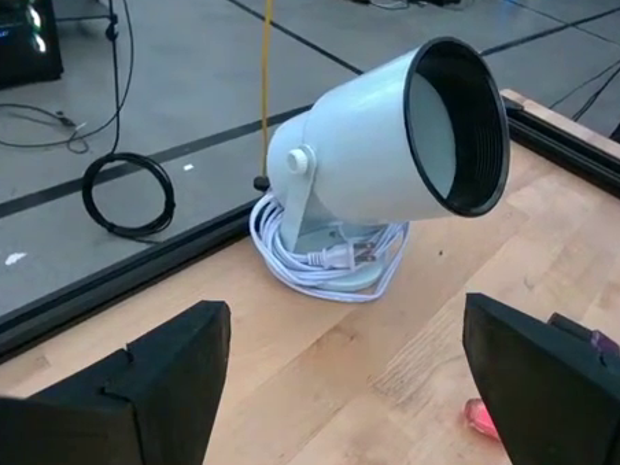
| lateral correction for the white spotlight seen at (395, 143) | right |
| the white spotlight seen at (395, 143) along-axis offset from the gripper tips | 0.148m |
